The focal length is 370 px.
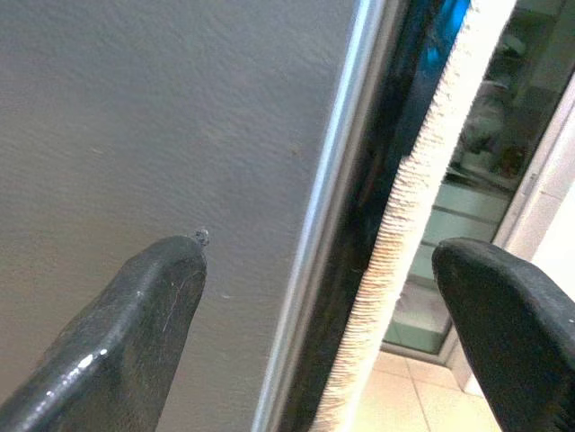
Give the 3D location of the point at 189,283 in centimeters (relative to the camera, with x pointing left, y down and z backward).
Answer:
(2.4, 1.6, -8.6)

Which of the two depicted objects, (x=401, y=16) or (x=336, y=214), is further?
(x=336, y=214)

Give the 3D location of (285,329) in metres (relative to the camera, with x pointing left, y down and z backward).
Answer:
(0.002, 0.043, -0.139)

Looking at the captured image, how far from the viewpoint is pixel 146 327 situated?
64 mm

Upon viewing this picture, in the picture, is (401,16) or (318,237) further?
(318,237)

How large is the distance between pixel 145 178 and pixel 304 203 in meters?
0.051

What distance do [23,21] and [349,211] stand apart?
4.25 inches

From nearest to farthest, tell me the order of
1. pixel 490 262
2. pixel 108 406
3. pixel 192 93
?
pixel 108 406 < pixel 490 262 < pixel 192 93

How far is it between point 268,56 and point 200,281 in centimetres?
6.4

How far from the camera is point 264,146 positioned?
111 mm

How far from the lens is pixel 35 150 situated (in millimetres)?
114

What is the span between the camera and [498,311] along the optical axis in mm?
73

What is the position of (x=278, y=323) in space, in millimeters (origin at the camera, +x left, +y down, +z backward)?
(4, 40, -138)

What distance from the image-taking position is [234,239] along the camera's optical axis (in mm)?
122

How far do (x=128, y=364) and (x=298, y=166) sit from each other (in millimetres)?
73

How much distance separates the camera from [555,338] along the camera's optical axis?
5.9 centimetres

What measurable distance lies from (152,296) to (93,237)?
7.1 cm

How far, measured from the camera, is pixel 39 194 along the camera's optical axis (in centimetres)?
12.0

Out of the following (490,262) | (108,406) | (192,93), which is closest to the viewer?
(108,406)

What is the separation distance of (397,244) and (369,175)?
0.091 feet

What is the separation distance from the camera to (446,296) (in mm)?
94

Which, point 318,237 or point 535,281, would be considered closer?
point 535,281

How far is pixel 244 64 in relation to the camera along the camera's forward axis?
4.02 inches
